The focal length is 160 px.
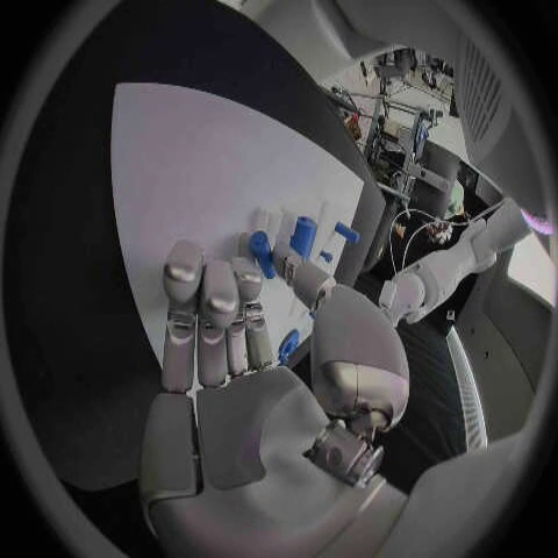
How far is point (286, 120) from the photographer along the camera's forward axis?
0.11 m

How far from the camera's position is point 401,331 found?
60.38 inches

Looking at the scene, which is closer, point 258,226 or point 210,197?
point 210,197

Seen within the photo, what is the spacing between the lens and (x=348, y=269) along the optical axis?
17.69 inches

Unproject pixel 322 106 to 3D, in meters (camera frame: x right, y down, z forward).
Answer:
(0.052, -0.153, 0.128)

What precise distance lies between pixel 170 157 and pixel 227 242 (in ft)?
0.23

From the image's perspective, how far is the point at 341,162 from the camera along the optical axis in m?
0.19

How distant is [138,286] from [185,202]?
0.06 m

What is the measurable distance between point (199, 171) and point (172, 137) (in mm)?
26

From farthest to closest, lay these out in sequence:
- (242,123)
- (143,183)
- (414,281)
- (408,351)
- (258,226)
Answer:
(408,351), (414,281), (258,226), (242,123), (143,183)

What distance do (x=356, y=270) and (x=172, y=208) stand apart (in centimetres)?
59.3

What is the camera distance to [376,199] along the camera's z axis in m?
0.39

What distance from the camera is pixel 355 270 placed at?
530 mm

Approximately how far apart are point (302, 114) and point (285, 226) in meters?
0.10

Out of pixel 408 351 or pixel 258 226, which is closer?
pixel 258 226

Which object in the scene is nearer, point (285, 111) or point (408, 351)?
point (285, 111)

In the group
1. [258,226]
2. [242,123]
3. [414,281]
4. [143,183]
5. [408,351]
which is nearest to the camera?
[143,183]

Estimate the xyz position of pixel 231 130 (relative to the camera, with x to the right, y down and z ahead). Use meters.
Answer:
(-0.031, -0.084, 0.090)

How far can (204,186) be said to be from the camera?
9.6cm

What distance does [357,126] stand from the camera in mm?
971

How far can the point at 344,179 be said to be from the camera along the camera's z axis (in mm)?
215

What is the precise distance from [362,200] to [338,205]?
4.86 inches

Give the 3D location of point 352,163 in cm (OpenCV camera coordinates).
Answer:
(13.0, -15.5, 21.6)
